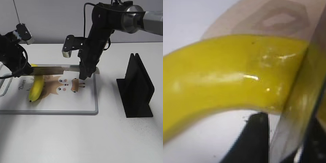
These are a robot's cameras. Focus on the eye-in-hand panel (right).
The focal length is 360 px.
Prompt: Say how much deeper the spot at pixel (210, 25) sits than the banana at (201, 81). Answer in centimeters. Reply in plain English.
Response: The distance from the camera to the spot at pixel (210, 25) exceeds that to the banana at (201, 81) by 3.1 cm.

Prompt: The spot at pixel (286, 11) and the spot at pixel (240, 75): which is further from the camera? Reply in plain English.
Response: For the spot at pixel (286, 11) versus the spot at pixel (240, 75), the deeper object is the spot at pixel (286, 11).

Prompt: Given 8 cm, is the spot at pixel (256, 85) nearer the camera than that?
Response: no

